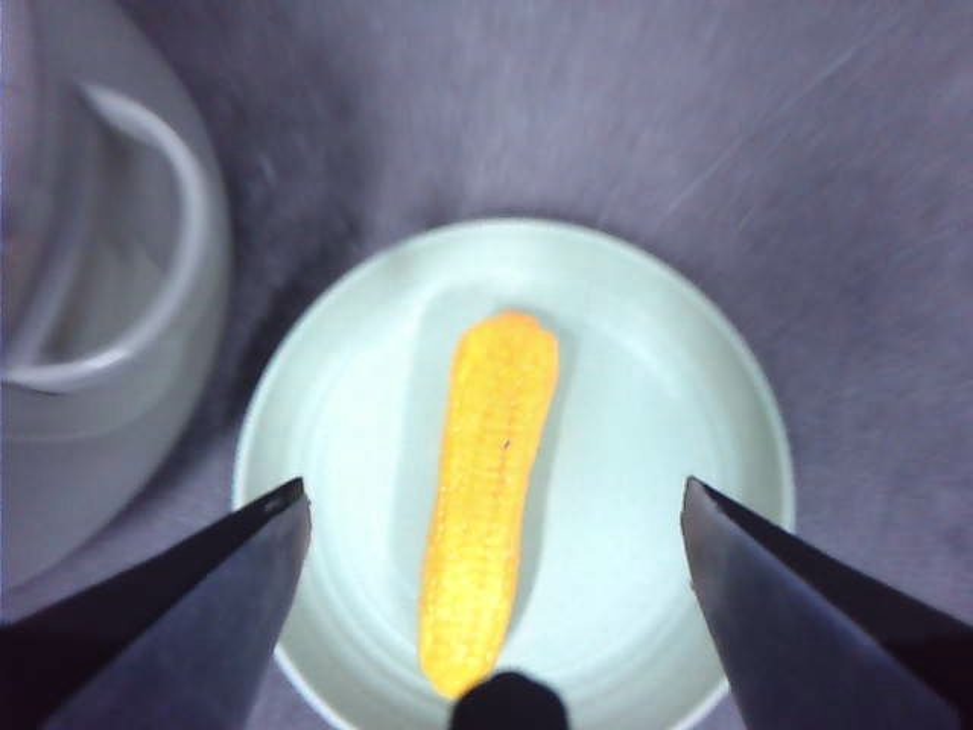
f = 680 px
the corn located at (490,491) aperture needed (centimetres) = 3
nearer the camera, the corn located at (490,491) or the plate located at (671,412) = corn
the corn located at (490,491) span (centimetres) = 14
